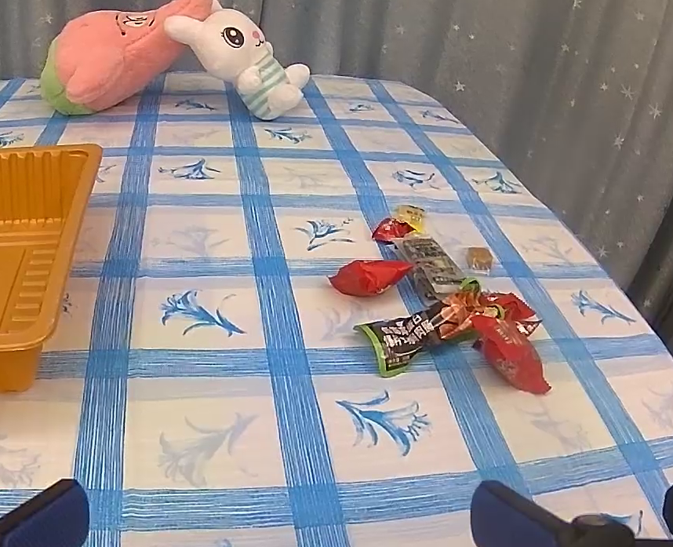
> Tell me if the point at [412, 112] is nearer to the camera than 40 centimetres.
No.
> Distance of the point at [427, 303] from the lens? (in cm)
~47.5 centimetres.
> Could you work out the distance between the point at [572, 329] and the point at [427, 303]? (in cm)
~13.1 centimetres.
